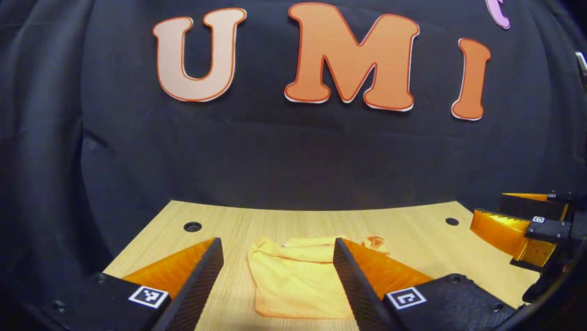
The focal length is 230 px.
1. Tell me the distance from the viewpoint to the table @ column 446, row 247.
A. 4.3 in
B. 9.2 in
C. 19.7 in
C. 19.7 in
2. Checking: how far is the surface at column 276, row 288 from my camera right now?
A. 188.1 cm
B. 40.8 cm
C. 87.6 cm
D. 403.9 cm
B. 40.8 cm
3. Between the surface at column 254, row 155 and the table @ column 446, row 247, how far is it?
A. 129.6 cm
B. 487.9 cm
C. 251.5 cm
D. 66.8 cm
D. 66.8 cm
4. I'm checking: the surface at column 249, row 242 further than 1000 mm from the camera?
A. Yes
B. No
B. No
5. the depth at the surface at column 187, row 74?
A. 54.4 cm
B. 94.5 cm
A. 54.4 cm
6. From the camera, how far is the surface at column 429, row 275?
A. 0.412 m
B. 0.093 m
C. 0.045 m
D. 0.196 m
A. 0.412 m
